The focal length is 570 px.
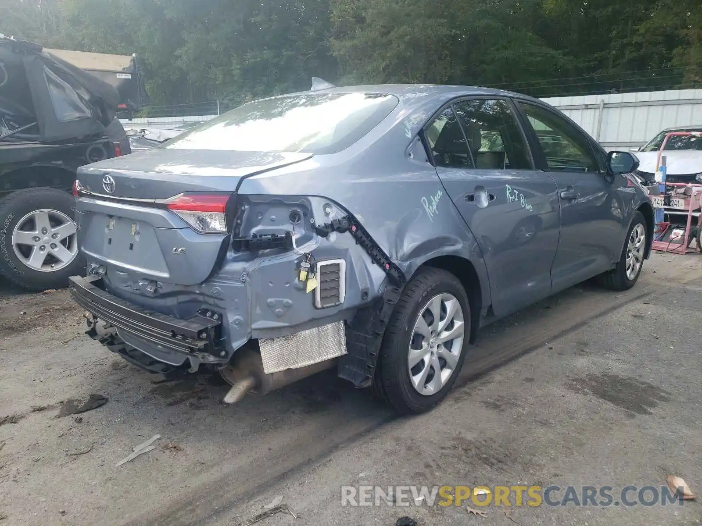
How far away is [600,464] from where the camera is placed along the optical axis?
2793 millimetres

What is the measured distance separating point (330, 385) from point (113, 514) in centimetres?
151

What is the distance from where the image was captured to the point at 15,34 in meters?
38.8

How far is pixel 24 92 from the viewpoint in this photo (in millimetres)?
6137

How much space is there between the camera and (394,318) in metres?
2.97

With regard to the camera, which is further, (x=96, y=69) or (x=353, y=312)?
(x=96, y=69)

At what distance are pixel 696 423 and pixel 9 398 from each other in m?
4.03

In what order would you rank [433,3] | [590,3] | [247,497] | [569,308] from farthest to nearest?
[590,3], [433,3], [569,308], [247,497]

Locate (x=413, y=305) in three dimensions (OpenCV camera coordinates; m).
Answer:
(0.33, 0.22, 3.01)

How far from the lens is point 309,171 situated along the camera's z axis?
2.65 meters

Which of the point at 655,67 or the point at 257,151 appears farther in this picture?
the point at 655,67

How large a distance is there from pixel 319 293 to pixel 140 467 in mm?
1238

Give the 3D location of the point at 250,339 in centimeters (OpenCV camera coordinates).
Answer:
(-45, 34, 256)

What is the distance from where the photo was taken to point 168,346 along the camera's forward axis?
2.66m

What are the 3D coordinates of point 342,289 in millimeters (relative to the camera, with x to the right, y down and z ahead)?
(-38, 123, 2703)

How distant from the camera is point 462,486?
263 centimetres

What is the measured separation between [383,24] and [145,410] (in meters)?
18.5

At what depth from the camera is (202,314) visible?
2627 mm

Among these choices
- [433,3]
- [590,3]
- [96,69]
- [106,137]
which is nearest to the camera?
[106,137]

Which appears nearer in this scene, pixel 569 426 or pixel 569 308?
pixel 569 426

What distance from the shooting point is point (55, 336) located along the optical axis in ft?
14.8

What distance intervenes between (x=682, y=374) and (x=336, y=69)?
22.6m

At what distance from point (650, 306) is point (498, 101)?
2603 millimetres
